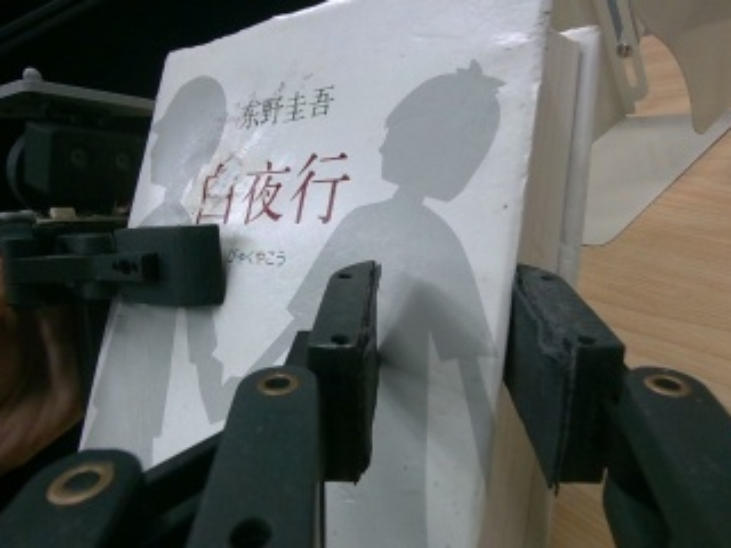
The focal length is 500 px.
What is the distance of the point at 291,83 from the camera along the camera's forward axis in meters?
0.158

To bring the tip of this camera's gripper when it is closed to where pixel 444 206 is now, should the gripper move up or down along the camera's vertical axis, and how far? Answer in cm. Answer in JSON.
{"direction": "up", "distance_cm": 2.0}

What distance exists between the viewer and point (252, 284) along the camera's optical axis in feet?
0.441

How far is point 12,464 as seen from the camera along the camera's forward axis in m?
0.241

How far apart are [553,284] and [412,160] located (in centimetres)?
4.2

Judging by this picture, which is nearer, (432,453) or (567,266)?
(432,453)

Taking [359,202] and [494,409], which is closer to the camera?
[494,409]

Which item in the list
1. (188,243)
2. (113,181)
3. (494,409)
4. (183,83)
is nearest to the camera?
(494,409)

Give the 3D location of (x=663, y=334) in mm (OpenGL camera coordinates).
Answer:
(121, -24, -192)

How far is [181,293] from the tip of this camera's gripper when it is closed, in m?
0.067

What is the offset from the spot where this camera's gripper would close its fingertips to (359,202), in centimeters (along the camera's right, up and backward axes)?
(-1.8, 2.3, -0.6)

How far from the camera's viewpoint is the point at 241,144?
165mm

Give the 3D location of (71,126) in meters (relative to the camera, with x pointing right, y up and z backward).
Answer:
(-0.122, 0.062, -0.215)

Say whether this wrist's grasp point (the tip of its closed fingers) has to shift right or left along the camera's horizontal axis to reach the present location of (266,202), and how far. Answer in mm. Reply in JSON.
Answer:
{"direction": "left", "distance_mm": 45}

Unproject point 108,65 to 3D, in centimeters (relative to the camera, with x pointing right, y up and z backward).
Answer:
(-52.5, 43.0, -105.0)

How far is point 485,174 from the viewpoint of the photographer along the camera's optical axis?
9.5 centimetres

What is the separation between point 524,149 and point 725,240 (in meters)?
0.177

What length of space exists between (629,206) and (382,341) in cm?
22.6

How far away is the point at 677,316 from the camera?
19.5cm

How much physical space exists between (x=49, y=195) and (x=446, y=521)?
0.671ft

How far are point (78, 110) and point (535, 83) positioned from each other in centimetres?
19.8

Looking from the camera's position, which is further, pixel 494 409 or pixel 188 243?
pixel 188 243

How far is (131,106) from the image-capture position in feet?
0.742

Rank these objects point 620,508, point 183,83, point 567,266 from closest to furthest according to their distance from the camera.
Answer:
1. point 620,508
2. point 567,266
3. point 183,83

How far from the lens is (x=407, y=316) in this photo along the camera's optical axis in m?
0.097

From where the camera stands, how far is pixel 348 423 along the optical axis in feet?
0.239

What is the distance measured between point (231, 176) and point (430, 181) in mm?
84
